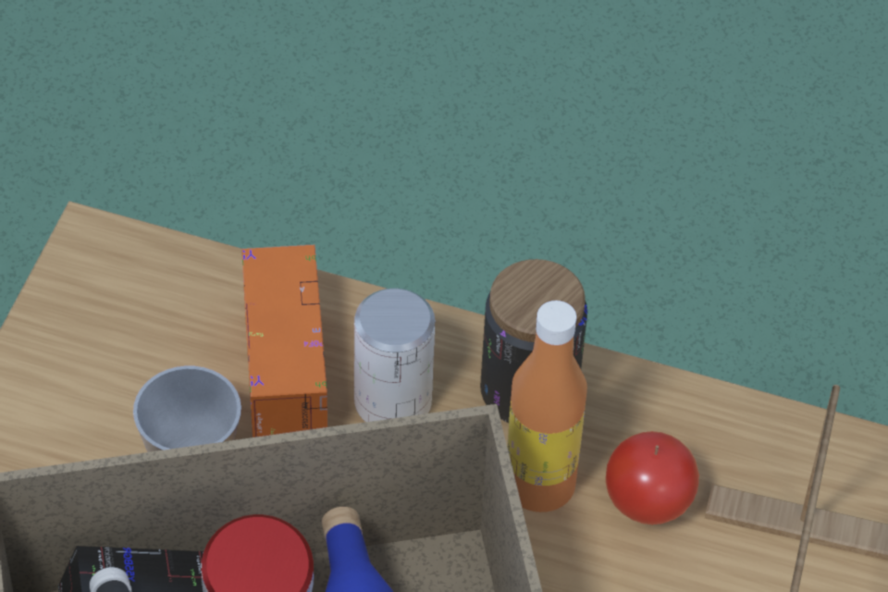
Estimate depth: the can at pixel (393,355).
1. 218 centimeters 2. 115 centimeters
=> 1.
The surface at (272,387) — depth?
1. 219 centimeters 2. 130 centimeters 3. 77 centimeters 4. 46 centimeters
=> 1.
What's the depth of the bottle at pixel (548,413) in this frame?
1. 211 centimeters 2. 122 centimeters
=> 1.
